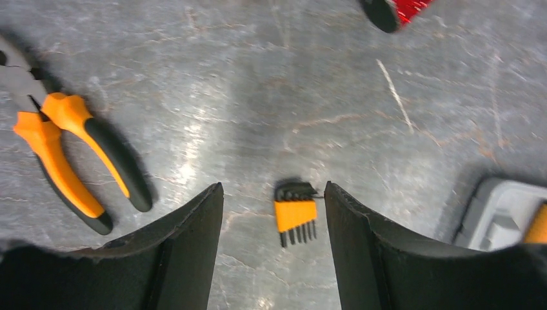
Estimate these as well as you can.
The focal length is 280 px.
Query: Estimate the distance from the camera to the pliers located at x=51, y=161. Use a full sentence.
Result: From the viewpoint of this photo, the pliers located at x=51, y=161 are 7.9 in away.
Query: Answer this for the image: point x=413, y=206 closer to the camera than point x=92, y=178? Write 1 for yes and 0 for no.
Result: 0
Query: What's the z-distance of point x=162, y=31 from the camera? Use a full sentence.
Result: In this image, the depth of point x=162, y=31 is roughly 8.0 in.
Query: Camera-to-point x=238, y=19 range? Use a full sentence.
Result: In camera coordinates, point x=238, y=19 has a depth of 8.1 in.
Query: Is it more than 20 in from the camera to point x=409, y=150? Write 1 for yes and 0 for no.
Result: 0
